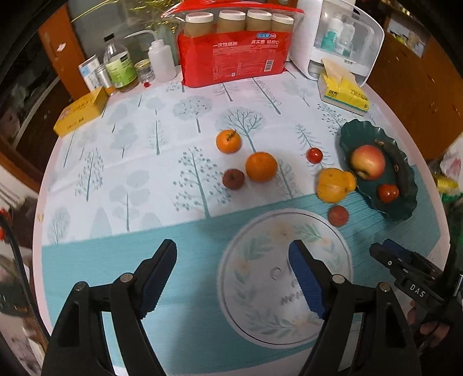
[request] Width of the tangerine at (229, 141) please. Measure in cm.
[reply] 4.1 cm
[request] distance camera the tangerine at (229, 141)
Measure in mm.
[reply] 264 mm
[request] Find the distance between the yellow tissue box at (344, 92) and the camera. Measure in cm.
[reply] 31.3 cm
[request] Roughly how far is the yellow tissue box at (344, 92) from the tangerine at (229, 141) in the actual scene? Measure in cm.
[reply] 33.1 cm
